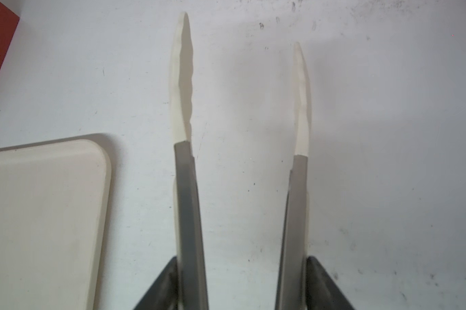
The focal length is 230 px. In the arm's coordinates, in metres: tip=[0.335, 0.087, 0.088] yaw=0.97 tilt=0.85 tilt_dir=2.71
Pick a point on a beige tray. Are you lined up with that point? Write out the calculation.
Beige tray: pixel (9, 216)
Going straight down, the gripper lands at: (262, 253)
Offset right in the image ≈ -0.248 m
Offset up in the image ≈ 0.025 m
Image right, in the arm's axes = (cos(yaw), sin(yaw)) = (cos(0.97), sin(0.97)) = (0.565, 0.825)
Image up, in the arm's axes = (-sin(yaw), cos(yaw)) = (-0.825, 0.565)
Move = offset right × image right + offset up × image up = -0.248 × (0.565, 0.825) + 0.025 × (-0.825, 0.565) = (-0.161, -0.190) m
Target = tip + move = (0.335, 0.087) + (-0.161, -0.190) = (0.174, -0.103) m
Distance to move = √((-0.161)² + (-0.190)²) = 0.249 m
Lined up (within 0.02 m)? 0.249 ≥ 0.02, so no
